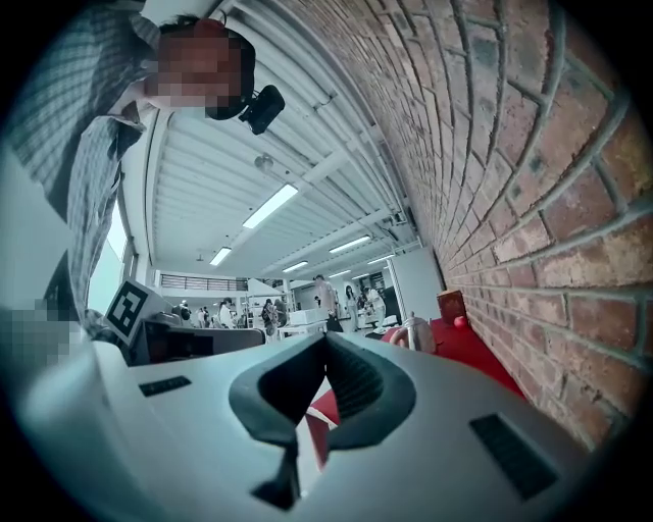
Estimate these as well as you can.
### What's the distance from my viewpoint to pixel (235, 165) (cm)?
167.1 centimetres

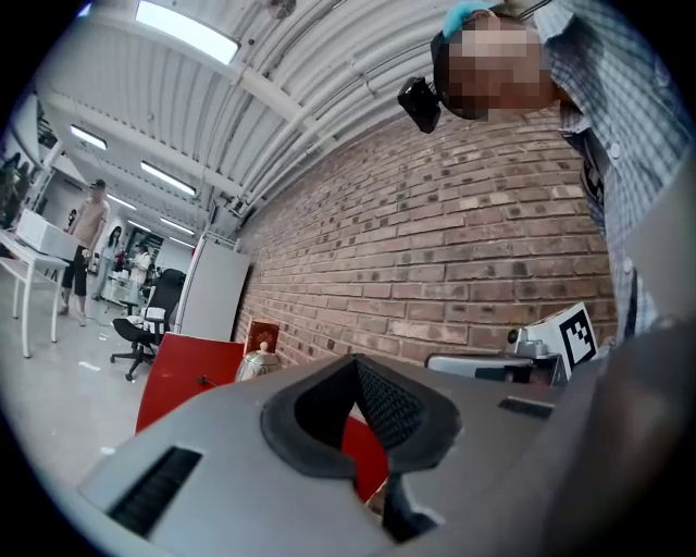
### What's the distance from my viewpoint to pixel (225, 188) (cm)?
228.1 centimetres

